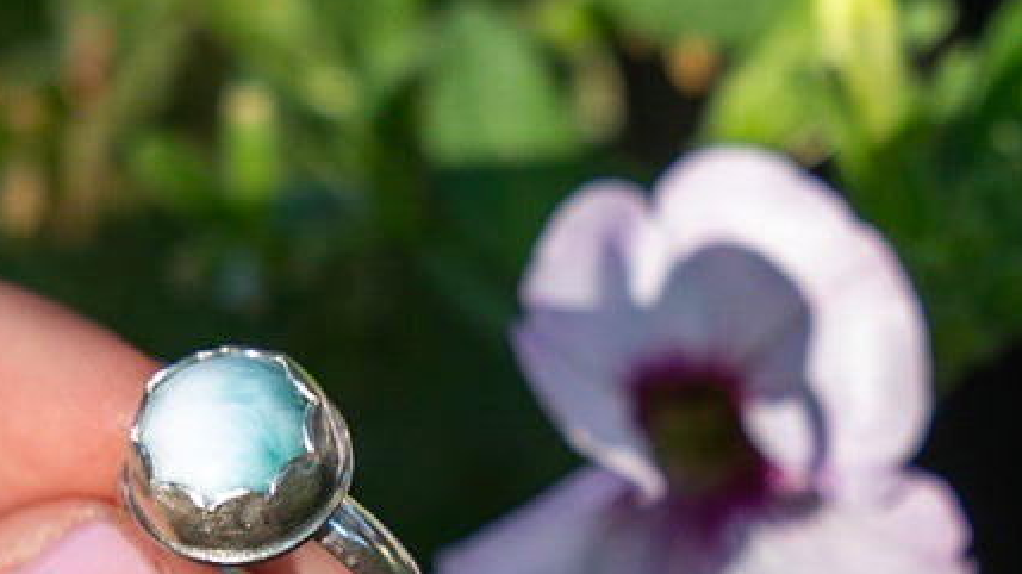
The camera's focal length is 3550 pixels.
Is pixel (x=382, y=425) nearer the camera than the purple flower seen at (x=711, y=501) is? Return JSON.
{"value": false}
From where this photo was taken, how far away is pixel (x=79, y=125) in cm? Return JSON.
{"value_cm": 30.4}
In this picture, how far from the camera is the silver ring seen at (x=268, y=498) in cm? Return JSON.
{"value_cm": 21.5}
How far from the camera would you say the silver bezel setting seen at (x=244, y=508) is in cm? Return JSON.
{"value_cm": 21.5}
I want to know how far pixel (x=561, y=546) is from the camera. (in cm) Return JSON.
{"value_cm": 24.3}
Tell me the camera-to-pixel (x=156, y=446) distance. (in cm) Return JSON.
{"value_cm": 21.8}
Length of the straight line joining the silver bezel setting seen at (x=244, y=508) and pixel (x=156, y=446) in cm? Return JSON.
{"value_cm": 0.7}
